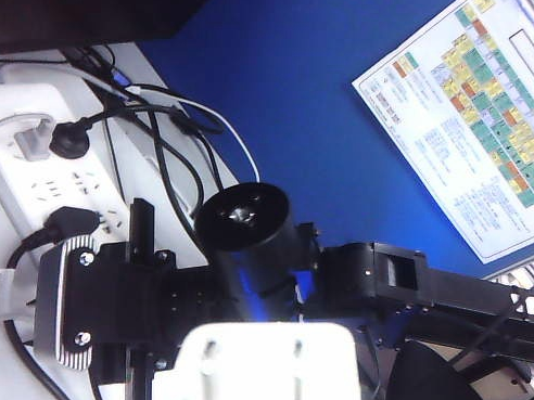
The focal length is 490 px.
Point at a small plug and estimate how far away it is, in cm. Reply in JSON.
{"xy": [33, 141], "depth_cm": 42.6}
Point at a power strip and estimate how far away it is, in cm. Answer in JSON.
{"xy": [33, 189], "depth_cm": 42.2}
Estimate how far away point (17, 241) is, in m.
0.42
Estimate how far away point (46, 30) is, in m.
0.34
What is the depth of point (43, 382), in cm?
36.7
